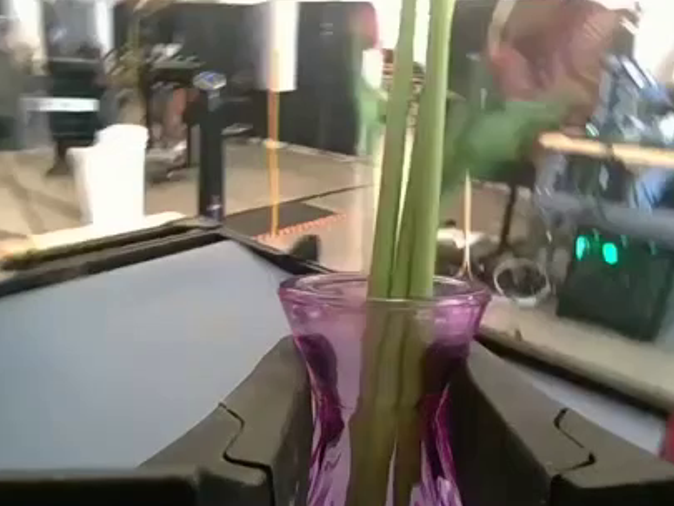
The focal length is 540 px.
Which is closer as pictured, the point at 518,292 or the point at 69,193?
the point at 518,292

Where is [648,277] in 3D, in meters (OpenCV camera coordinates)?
(1.582, 0.124, 2.745)

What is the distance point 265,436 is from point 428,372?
0.119ft

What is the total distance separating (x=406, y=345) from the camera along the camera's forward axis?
0.299 ft

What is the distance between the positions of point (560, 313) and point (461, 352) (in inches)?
123.65

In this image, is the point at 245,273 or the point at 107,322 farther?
the point at 245,273

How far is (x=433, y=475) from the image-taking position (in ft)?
0.311

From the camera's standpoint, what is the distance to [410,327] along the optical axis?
9.1 cm

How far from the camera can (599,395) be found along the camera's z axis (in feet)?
1.626

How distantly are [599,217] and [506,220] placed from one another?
56.3 centimetres

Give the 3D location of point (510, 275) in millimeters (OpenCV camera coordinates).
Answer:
(1059, 140, 3308)

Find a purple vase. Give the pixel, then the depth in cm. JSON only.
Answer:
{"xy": [373, 403], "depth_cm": 9.3}

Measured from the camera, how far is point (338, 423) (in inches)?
3.74

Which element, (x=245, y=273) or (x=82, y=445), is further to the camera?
(x=245, y=273)

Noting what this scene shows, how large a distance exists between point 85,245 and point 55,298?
135 millimetres

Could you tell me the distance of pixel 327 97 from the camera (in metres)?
5.624

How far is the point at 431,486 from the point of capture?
0.095 m

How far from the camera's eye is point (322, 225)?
3.934 m
